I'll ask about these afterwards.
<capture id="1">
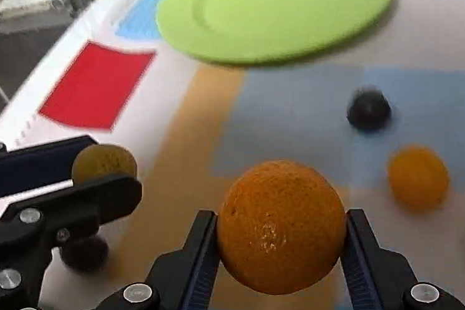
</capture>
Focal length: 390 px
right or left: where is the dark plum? right
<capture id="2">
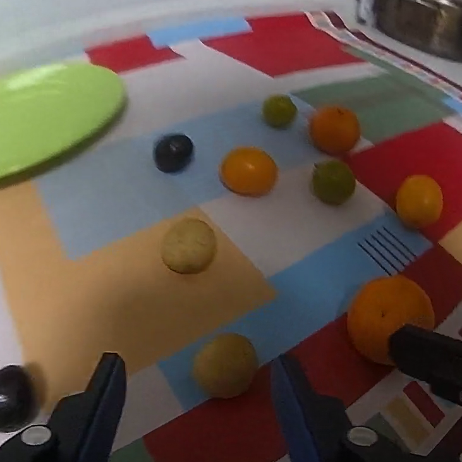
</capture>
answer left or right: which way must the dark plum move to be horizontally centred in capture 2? right
